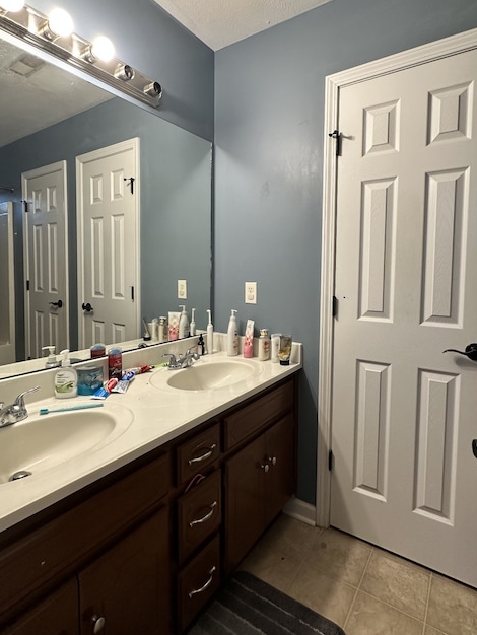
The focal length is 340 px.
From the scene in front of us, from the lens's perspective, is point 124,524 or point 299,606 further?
point 299,606

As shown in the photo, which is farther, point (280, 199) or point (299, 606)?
point (280, 199)

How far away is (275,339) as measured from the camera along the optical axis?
174 centimetres

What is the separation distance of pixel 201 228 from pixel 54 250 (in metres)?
0.84

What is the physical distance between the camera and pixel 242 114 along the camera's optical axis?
176cm

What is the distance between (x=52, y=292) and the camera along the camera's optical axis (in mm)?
1306

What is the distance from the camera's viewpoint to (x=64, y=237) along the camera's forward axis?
1.32 m

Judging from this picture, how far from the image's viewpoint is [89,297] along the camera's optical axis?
1432mm

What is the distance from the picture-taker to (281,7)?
1.49m

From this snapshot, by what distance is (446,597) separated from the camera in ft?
4.76

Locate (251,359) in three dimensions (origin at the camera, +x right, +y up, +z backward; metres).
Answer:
(0.07, -0.21, -1.81)

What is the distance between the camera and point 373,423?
1.61 meters

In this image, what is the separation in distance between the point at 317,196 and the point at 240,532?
1506 mm

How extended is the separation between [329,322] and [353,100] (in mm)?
1021

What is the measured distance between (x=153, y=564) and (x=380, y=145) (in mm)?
1739

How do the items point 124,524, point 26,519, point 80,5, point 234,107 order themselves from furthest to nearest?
point 234,107 → point 80,5 → point 124,524 → point 26,519

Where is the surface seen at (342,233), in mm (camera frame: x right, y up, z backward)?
(486, 402, -1548)

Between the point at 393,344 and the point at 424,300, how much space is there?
0.23m

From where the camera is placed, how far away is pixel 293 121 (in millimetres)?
1612

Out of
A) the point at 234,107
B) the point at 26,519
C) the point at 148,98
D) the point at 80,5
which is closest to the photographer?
the point at 26,519

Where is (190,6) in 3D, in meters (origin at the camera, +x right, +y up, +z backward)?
(-0.23, 1.50, -1.49)

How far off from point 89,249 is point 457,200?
1.51 m
